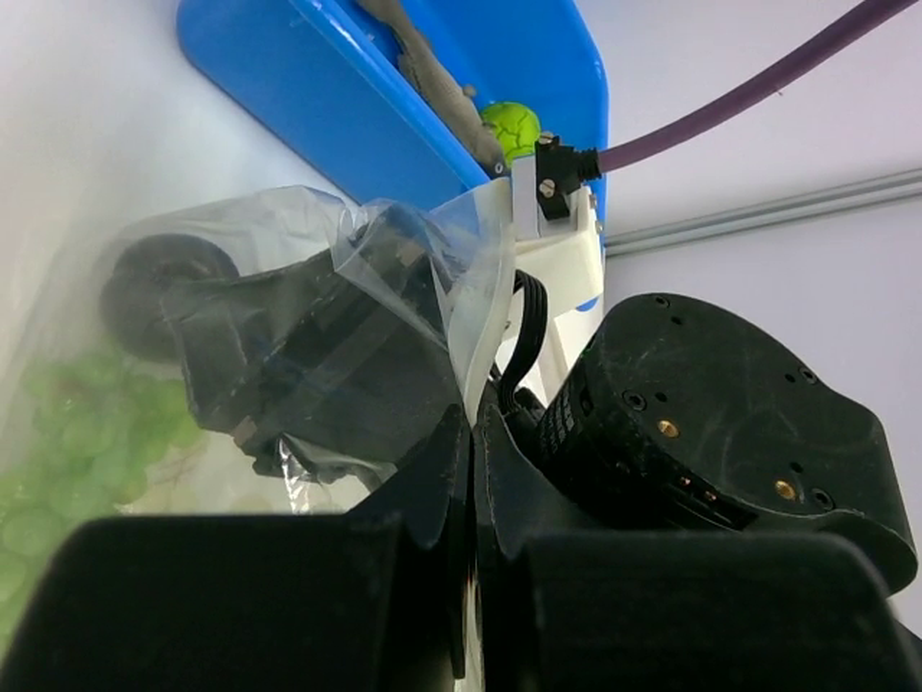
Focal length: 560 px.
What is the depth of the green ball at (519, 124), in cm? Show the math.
Actual size ≈ 4.7 cm
Edge pixels: (497, 137), (535, 115)
Size in the image = sqrt((535 - 497)^2 + (137 - 115)^2) = 44 px
Depth = focal length * actual size / size in the image = 560 * 4.7 / 44 = 59.8 cm
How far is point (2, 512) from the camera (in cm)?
23.2
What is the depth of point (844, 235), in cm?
77.1
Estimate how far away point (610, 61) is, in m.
0.636
